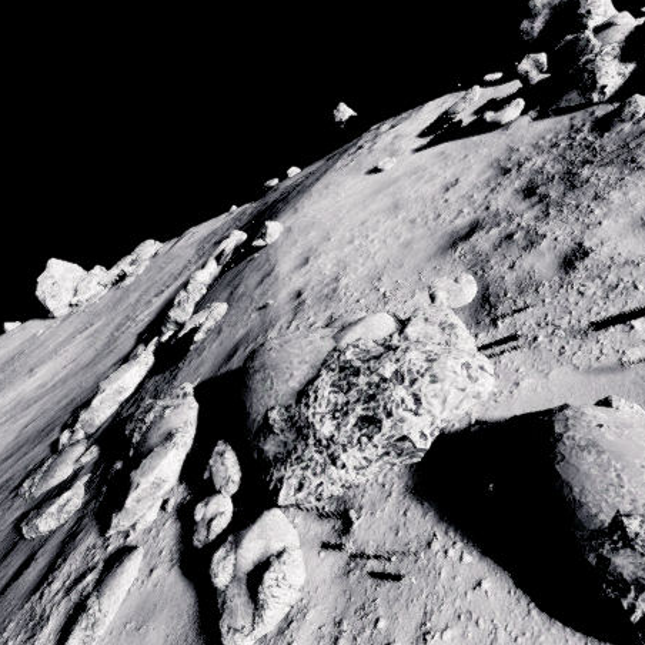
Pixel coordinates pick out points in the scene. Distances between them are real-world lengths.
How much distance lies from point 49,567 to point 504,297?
256 inches

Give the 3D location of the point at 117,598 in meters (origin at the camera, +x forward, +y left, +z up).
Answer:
(4.50, 1.96, -2.68)

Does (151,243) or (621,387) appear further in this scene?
(151,243)

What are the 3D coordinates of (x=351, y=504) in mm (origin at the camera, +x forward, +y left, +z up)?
(4080, -277, -1653)

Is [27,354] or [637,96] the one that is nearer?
[637,96]

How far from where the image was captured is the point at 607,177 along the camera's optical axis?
646cm

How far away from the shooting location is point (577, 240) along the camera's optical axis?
5.54 m

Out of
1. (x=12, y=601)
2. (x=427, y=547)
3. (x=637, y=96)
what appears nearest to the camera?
(x=427, y=547)

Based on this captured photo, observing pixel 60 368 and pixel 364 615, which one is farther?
pixel 60 368

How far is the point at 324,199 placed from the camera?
1236 cm

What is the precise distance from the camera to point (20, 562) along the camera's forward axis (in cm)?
664

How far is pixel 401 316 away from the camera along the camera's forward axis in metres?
5.97

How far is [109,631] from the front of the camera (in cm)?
446

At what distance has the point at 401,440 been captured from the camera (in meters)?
3.55

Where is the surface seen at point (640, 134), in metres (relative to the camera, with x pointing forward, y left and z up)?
(7.01, -5.09, 3.00)

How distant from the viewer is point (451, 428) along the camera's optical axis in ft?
13.8

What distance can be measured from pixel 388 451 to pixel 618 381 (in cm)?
203

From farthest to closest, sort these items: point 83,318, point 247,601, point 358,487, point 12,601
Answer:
point 83,318
point 12,601
point 358,487
point 247,601

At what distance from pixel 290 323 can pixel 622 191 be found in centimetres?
498

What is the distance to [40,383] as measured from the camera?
18627 millimetres

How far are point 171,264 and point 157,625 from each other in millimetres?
19192

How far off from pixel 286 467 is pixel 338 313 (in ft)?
9.64

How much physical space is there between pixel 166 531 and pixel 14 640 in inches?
77.3
